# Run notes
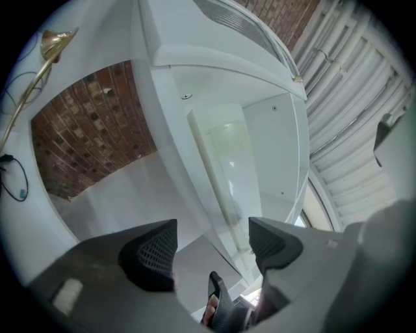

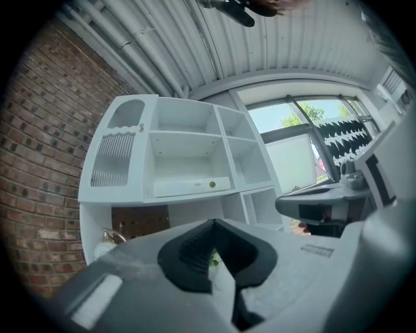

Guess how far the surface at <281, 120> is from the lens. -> Approximately 1.205 meters.
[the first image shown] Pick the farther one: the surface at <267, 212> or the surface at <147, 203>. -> The surface at <147, 203>.
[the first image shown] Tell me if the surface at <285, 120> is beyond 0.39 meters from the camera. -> No.
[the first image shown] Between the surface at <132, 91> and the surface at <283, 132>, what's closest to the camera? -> The surface at <283, 132>.
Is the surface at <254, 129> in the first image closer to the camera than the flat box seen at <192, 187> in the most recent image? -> Yes.
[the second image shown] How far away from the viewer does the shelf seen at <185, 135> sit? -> Approximately 0.475 meters.
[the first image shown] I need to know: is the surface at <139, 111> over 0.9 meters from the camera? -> No.
